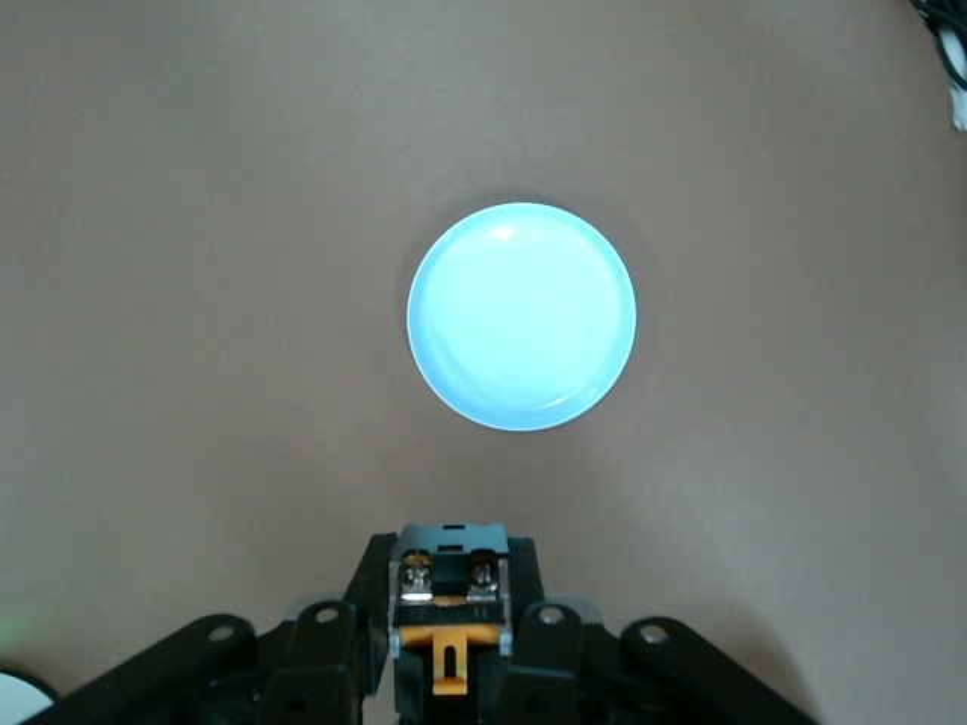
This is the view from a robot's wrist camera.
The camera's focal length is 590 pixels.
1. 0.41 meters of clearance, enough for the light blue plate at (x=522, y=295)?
yes
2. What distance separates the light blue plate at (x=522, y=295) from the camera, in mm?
482
